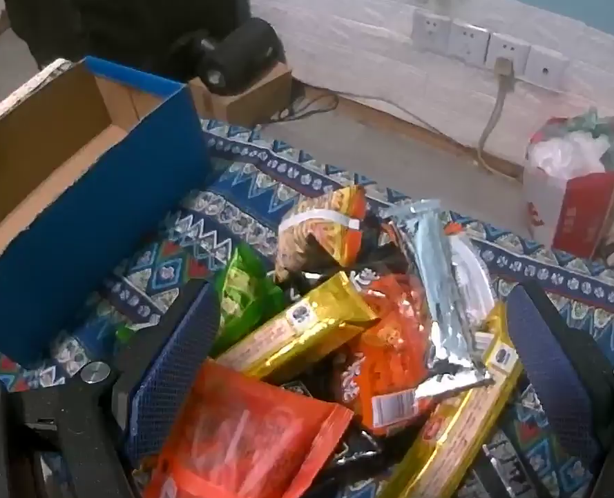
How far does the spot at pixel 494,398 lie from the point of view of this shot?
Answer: About 25.3 centimeters.
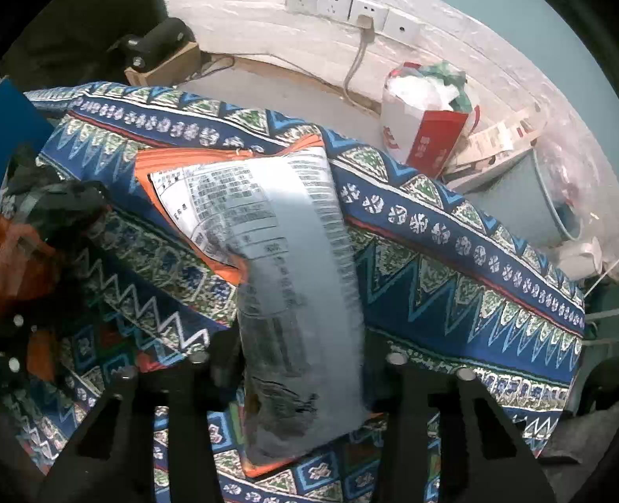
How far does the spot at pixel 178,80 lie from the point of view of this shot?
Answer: About 59.1 centimeters.
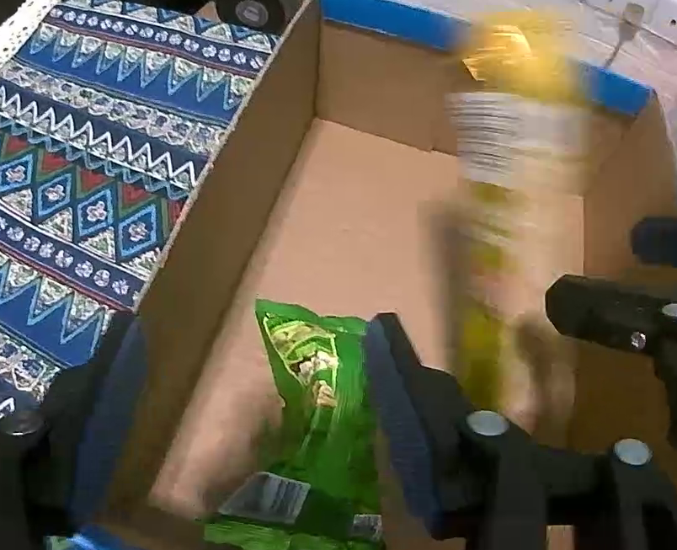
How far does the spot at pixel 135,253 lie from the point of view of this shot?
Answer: About 31.1 centimeters.
